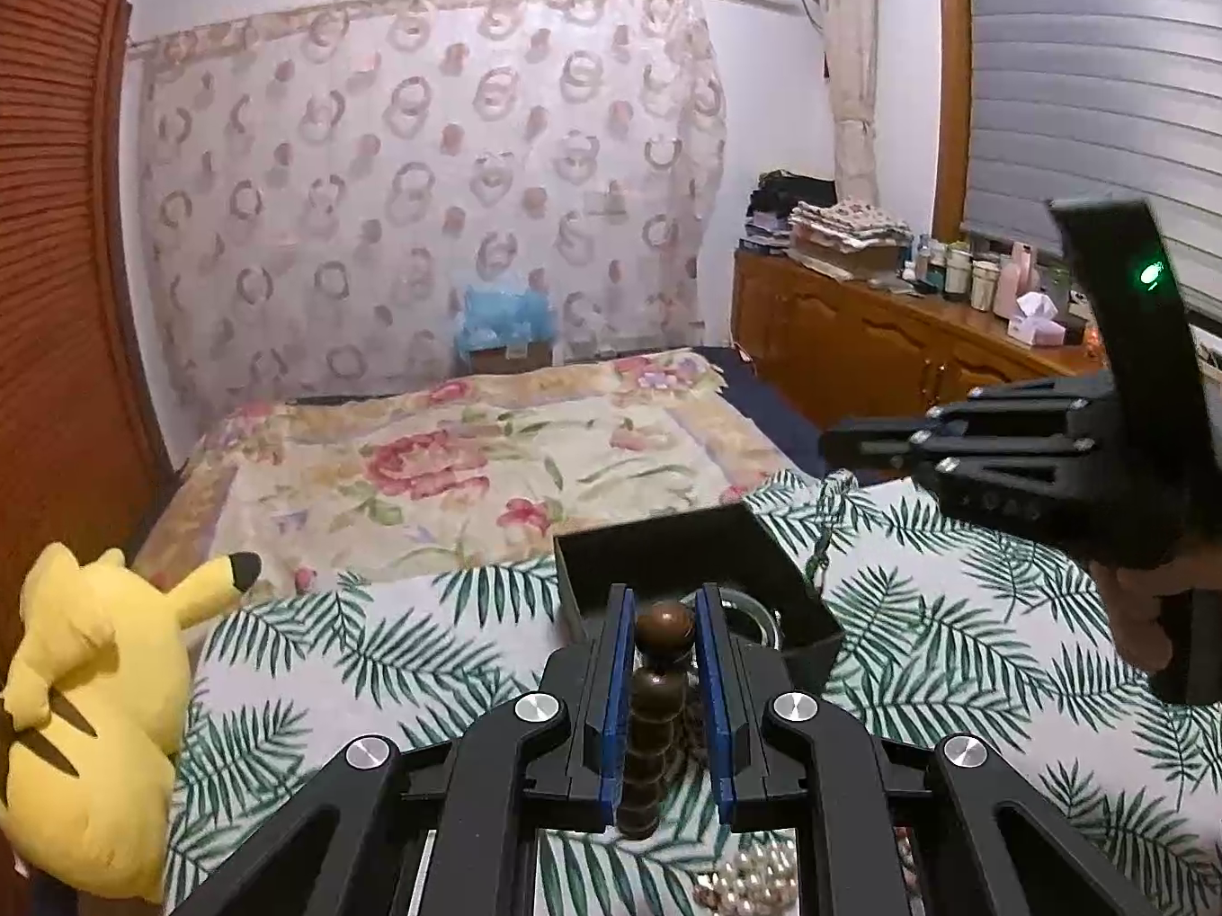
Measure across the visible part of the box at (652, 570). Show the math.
Physical size ≈ 16.4 cm
Endpoints: (555, 549), (828, 610)
Apparent size = sqrt((828 - 555)^2 + (610 - 549)^2) = 280 px
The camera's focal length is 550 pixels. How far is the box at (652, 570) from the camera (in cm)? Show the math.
Depth = focal length * physical size / apparent size = 550 * 16.4 / 280 = 32.2 cm
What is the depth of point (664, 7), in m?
1.608
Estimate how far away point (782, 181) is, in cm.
194.4
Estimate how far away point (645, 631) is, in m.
0.110
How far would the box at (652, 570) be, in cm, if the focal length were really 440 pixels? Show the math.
Depth = focal length * physical size / apparent size = 440 * 16.4 / 280 = 25.8 cm
